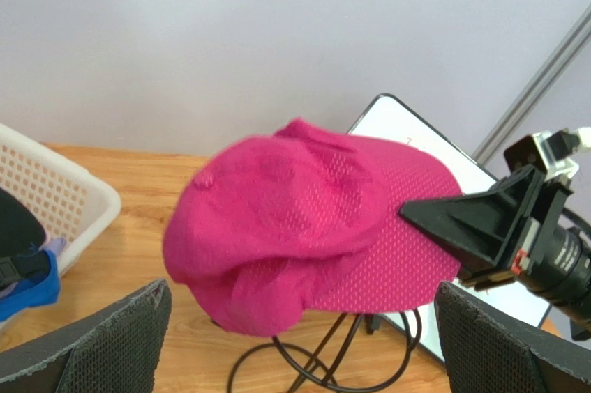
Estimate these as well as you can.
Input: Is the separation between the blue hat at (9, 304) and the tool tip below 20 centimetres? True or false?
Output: false
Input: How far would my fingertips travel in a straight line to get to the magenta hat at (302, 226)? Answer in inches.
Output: about 6.0 inches
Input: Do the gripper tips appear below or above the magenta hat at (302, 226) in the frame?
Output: below
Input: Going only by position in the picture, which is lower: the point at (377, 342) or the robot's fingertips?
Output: the point at (377, 342)
